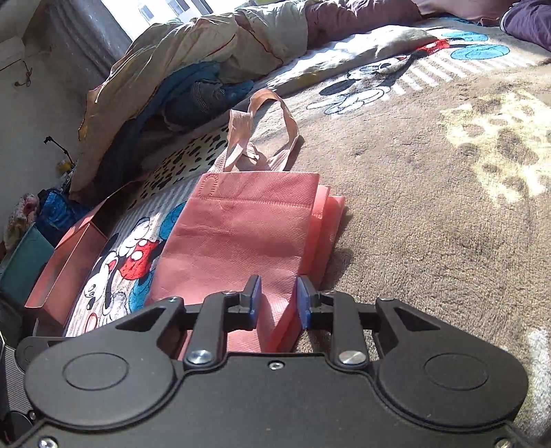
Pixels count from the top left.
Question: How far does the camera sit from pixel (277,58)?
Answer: 30in

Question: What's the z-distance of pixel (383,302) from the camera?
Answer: 3in

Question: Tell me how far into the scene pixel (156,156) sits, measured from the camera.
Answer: 27in

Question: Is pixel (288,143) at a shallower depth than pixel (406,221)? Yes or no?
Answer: no

